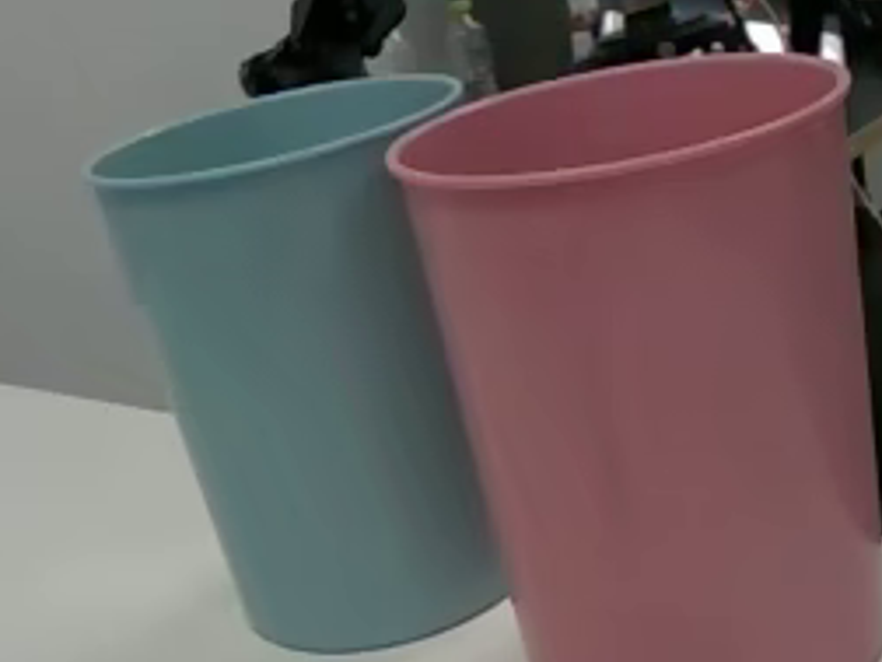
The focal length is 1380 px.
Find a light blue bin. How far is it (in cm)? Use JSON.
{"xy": [281, 288], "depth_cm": 53.9}
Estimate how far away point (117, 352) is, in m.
1.84
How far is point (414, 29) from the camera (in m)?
2.19
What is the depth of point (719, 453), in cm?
45.7
